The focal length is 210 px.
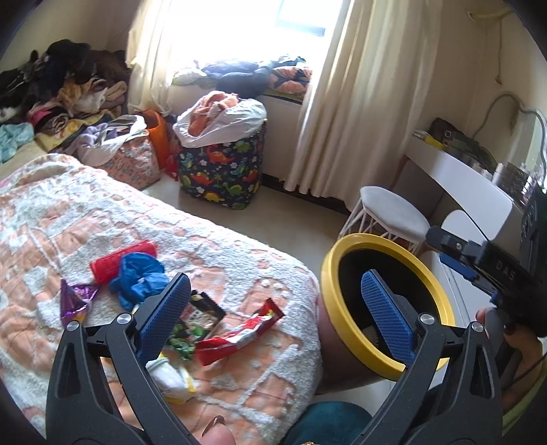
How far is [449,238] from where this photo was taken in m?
0.130

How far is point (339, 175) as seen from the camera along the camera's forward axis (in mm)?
1274

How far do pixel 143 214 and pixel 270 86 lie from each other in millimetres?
1217

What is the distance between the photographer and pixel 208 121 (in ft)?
3.073

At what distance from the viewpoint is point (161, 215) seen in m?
0.311

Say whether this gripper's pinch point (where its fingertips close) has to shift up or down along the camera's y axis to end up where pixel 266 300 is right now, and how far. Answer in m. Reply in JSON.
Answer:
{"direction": "down", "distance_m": 0.058}

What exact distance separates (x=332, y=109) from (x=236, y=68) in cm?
72.0

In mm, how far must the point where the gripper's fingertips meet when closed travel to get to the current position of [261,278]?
149

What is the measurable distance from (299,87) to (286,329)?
1.306 m

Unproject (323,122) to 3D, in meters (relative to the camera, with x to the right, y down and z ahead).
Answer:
(0.280, -0.531, 1.065)

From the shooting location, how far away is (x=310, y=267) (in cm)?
101.1

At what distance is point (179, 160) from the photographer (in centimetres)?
109.3

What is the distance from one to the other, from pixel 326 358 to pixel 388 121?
116.2 cm

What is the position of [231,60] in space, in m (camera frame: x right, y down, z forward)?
(-0.315, -1.185, 1.235)

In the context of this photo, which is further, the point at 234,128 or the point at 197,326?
the point at 234,128

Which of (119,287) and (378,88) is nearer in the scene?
(119,287)

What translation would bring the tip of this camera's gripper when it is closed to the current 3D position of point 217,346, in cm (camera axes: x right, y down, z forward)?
(-5.0, 8.1, 2.8)

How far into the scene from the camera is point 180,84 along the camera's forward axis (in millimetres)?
1247

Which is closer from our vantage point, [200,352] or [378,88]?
[200,352]

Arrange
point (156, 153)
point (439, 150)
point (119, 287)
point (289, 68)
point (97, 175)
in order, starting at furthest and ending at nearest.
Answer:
point (156, 153), point (289, 68), point (439, 150), point (97, 175), point (119, 287)

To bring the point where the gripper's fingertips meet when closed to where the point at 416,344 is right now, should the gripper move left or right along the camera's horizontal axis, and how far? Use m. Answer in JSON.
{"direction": "right", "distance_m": 0.055}

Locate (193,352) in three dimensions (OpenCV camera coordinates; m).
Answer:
(-0.075, 0.127, 0.159)

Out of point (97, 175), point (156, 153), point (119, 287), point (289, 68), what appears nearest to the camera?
point (119, 287)

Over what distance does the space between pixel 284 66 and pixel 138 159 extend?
1.095 metres

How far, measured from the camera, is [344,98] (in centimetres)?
97.3

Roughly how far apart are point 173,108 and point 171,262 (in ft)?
5.219

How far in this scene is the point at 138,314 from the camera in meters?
0.067
